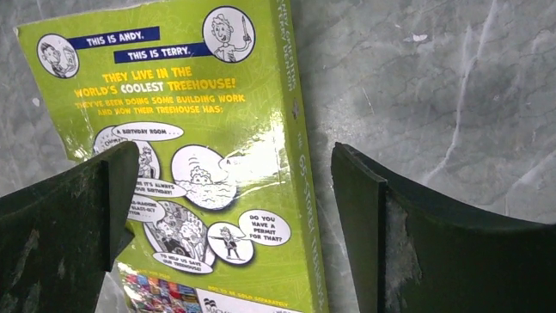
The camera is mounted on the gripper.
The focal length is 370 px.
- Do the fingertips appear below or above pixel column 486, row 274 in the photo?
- Above.
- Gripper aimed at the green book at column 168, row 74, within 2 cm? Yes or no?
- No.
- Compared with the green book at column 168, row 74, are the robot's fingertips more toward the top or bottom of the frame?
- Bottom.
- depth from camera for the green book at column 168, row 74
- 16.7 cm.
